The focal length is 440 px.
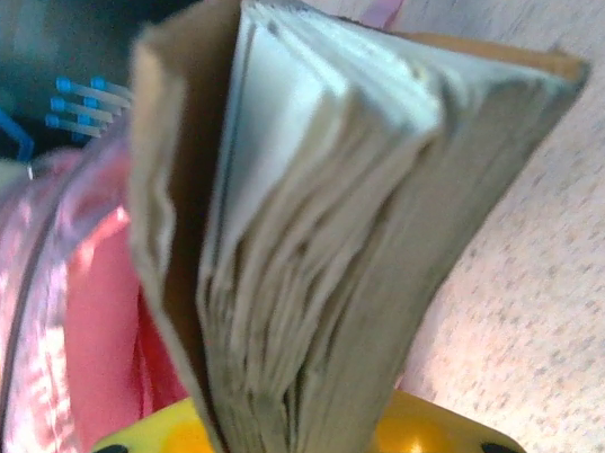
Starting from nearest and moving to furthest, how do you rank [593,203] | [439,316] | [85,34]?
[593,203]
[439,316]
[85,34]

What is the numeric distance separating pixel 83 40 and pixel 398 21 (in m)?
0.425

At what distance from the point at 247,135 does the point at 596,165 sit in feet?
0.679

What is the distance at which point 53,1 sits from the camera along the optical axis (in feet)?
1.630

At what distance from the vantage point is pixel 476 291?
9.61 inches

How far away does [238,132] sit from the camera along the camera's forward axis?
0.057 metres

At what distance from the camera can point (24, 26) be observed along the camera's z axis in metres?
0.511

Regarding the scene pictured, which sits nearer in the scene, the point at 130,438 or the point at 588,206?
the point at 130,438

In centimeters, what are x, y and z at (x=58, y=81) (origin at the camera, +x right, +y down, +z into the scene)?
(-32.7, -19.4, 58.3)

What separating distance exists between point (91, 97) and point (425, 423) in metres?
0.670

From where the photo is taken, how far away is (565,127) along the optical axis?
217 millimetres

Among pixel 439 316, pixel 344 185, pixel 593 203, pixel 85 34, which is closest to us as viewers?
pixel 344 185

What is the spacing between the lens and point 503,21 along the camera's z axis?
9.70 inches

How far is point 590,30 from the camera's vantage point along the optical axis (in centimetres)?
21.2

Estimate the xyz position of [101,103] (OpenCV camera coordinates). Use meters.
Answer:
(-0.289, -0.178, 0.631)

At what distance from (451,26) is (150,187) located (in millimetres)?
272

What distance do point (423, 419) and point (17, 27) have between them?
623 millimetres

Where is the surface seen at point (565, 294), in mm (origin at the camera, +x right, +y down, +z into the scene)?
(125, 33, 210)

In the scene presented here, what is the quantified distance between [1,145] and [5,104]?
85mm

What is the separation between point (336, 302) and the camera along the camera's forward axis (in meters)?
0.054

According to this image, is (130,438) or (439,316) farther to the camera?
(439,316)

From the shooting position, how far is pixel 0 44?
0.521 metres

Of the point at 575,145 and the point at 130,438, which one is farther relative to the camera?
the point at 575,145
